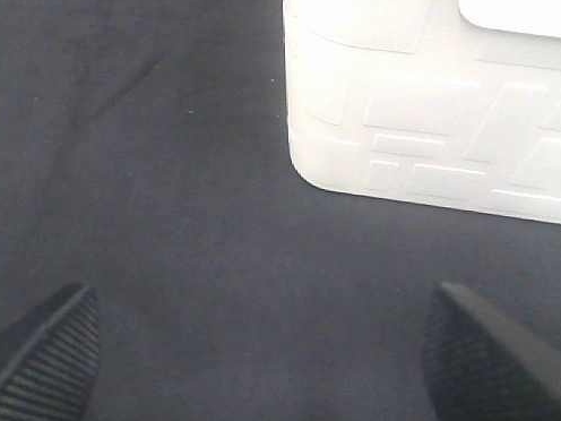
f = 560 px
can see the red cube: 0
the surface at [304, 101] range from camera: 30.3cm
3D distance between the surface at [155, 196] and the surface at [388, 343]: 16.9cm
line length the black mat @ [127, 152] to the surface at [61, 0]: 16.8cm
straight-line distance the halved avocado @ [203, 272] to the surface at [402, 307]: halved avocado not visible
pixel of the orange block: not found
